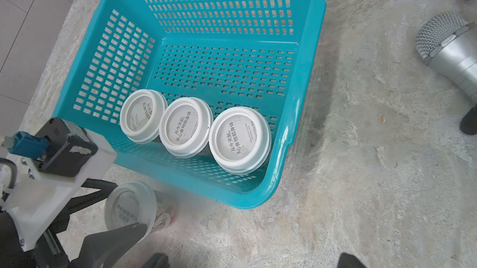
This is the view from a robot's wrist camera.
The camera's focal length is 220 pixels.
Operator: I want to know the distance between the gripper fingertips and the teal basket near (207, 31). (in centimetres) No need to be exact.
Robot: About 37 centimetres.
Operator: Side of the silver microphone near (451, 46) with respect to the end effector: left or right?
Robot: Looks like right.
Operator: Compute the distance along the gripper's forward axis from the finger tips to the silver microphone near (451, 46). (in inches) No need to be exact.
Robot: Close to 7 inches.
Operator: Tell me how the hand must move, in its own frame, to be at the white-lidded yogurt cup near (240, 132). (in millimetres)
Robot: The gripper should go 16 millimetres left, 23 millimetres down and 168 millimetres forward.
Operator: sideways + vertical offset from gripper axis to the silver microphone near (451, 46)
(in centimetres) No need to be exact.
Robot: To line the gripper up with the silver microphone near (451, 46) in its own frame, it should move 20 centimetres right and 6 centimetres up.
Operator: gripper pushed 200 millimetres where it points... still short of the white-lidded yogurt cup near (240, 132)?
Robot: No.
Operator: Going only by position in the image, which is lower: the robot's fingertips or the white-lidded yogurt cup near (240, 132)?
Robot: The robot's fingertips are lower in the image.
